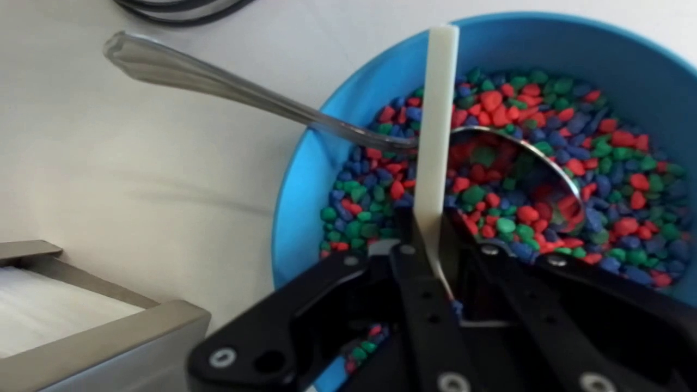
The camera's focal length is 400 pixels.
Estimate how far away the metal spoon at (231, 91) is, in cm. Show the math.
True span ≈ 11.1 cm
Edge pixels: (105, 44), (392, 152)
Span in the image = √((392 − 105)² + (152 − 44)²) = 307 px
Depth = focal length × true span ÷ span in the image = 400 × 11.1 ÷ 307 = 14.5 cm
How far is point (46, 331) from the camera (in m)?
0.190
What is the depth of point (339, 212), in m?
0.179
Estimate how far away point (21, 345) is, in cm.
17.4
